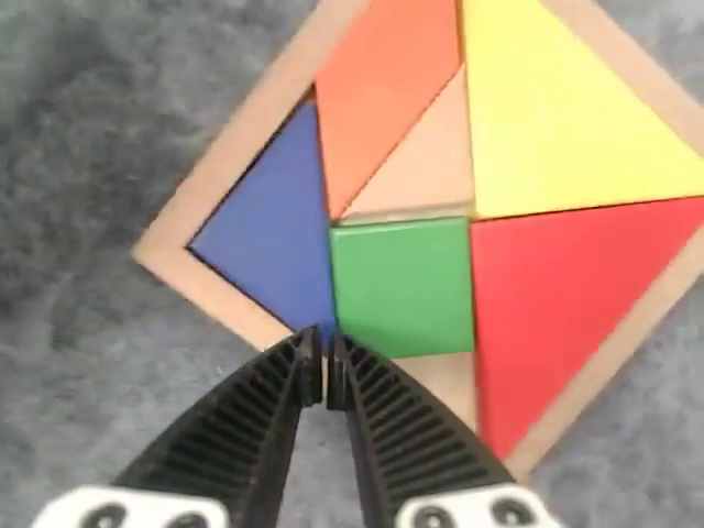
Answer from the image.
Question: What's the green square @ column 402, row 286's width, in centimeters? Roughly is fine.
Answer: around 3 centimeters

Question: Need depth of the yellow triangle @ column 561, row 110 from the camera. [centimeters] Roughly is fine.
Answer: around 12 centimeters

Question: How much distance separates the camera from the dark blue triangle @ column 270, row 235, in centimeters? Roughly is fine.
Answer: around 12 centimeters

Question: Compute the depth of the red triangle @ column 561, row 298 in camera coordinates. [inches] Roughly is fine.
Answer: around 5 inches

